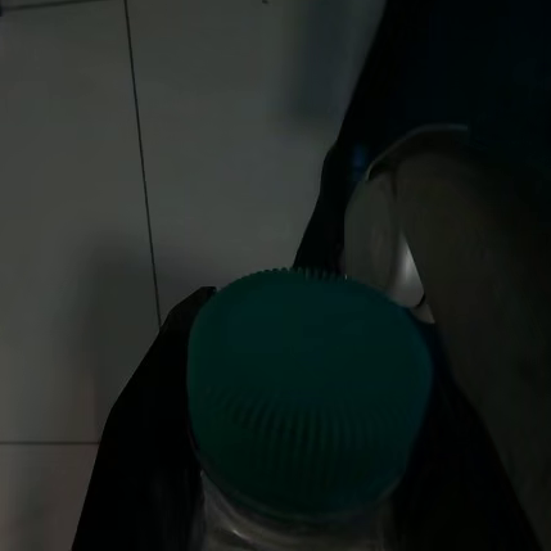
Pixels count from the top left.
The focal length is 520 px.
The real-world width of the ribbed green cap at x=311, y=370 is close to 3.0 cm.
